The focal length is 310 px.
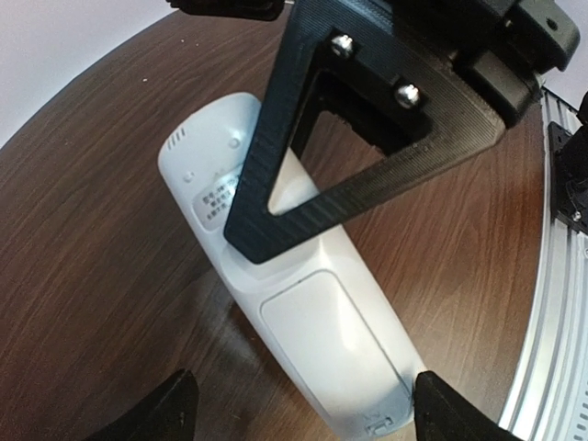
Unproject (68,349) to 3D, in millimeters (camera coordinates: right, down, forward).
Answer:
(-202, 104, 201)

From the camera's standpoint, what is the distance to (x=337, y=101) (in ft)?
0.358

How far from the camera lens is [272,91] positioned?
0.077 metres

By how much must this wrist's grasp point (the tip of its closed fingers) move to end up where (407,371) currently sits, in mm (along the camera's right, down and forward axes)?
(36, -4, 3)

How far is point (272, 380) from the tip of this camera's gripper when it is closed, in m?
0.127

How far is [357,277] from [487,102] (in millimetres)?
65

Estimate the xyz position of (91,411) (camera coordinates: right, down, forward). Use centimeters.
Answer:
(-17.0, 14.6, 18.0)

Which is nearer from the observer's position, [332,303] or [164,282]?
[332,303]

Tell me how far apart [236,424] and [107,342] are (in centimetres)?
12.3

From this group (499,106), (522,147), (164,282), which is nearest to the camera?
(499,106)

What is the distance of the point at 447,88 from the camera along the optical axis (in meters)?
0.062

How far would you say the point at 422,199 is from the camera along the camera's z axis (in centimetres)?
28.3

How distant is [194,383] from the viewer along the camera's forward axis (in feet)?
0.309

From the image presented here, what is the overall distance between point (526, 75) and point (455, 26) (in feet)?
0.072

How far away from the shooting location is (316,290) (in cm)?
9.4

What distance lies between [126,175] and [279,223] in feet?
0.893

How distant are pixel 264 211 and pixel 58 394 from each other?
264 mm

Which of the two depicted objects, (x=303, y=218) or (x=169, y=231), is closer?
(x=303, y=218)

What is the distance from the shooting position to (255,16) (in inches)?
4.21

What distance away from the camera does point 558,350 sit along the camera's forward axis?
8.31 inches

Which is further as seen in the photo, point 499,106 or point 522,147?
point 522,147

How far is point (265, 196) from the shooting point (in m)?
0.085

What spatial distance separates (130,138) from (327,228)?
32.3 cm

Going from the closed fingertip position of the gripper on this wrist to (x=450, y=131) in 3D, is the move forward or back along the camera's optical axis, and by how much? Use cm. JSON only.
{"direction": "back", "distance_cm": 2.8}

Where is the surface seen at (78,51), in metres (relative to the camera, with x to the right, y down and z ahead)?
(-0.402, -0.320, 0.393)

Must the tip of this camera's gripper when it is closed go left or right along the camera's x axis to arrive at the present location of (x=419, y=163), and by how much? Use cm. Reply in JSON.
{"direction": "right", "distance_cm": 2.8}

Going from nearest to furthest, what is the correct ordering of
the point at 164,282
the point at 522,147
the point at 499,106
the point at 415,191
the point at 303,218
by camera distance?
the point at 499,106
the point at 303,218
the point at 164,282
the point at 415,191
the point at 522,147
